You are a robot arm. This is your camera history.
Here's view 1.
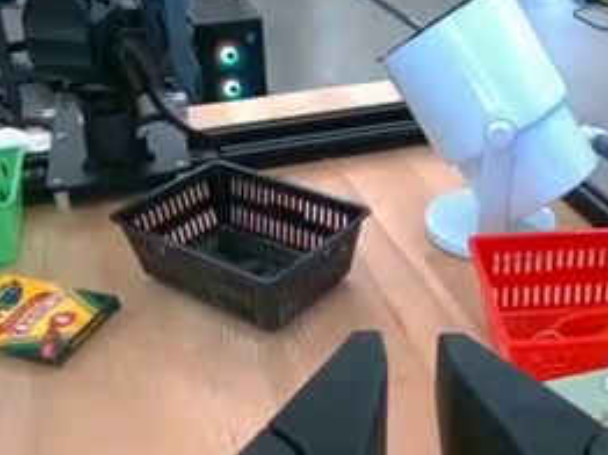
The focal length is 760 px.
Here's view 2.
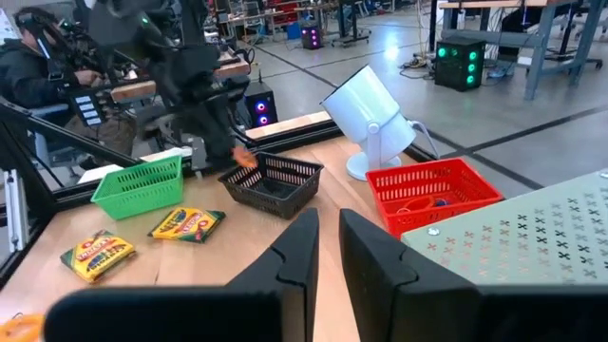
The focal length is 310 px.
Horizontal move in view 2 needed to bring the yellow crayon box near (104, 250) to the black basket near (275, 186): right.
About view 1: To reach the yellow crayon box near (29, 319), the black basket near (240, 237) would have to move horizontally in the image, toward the left.
